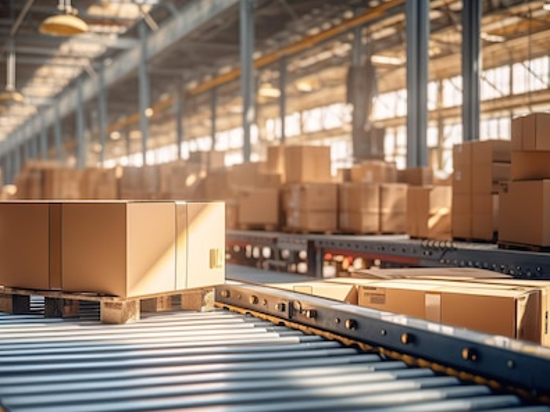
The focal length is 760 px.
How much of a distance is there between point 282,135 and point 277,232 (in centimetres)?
788

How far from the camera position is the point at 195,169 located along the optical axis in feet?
41.8

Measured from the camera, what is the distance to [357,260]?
827cm

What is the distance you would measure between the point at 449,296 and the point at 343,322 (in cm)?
120

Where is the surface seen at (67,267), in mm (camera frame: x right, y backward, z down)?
(-885, -3191, 261)

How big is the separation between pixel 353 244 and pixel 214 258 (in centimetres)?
406

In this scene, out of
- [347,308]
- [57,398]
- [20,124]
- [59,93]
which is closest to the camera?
[57,398]

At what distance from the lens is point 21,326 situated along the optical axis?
3049mm

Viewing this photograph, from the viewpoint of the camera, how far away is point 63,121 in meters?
32.0

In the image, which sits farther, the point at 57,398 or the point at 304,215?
the point at 304,215

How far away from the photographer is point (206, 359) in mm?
2410

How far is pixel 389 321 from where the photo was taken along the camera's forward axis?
8.30ft

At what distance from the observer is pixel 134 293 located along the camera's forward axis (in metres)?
3.08

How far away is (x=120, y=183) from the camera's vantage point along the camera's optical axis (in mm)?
14082

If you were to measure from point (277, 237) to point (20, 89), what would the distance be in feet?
66.7

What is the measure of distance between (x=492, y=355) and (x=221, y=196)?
9.03 m

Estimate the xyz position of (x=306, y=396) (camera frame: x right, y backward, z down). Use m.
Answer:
(0.08, -2.00, 0.50)

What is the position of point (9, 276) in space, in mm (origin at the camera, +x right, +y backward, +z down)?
(-1210, -3391, 322)

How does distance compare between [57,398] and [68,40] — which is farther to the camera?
[68,40]

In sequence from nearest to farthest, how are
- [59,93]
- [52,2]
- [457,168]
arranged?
[457,168] < [52,2] < [59,93]

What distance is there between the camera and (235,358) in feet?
7.98

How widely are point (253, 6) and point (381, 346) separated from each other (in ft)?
36.6

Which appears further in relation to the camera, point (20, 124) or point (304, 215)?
point (20, 124)
